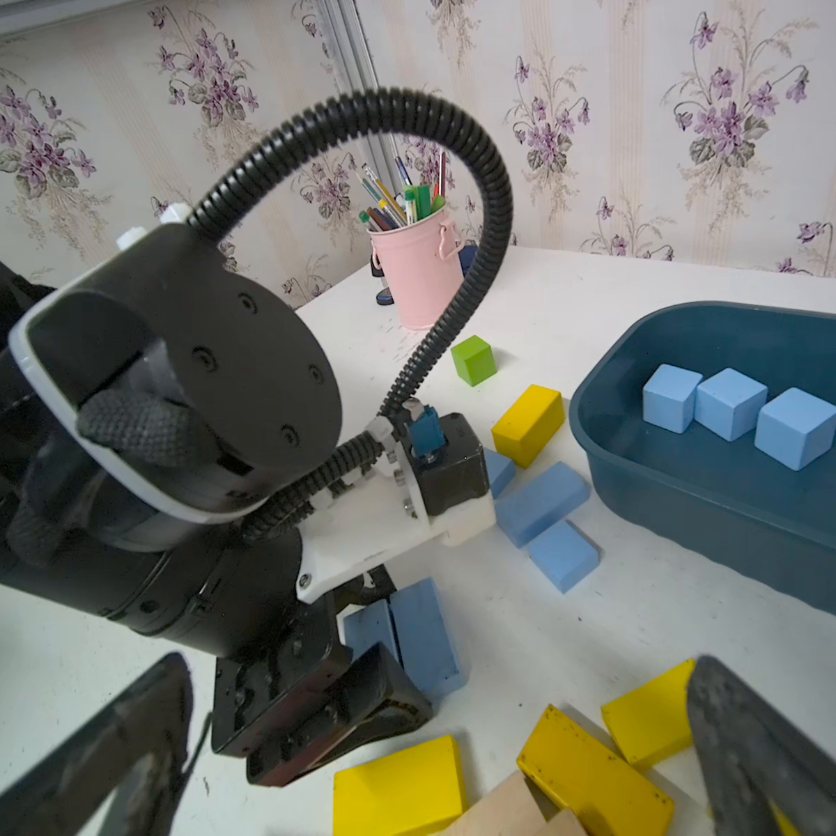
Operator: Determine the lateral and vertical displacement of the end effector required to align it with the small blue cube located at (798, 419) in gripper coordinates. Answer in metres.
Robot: 0.216 right; 0.043 down
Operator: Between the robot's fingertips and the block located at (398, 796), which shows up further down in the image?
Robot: the block located at (398, 796)
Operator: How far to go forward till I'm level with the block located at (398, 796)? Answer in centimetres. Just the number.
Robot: 5.7
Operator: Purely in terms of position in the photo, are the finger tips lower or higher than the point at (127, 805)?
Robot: higher
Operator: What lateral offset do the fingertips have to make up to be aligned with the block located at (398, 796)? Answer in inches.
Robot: 0.8 left
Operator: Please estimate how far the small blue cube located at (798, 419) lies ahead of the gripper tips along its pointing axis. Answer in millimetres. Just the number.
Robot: 196
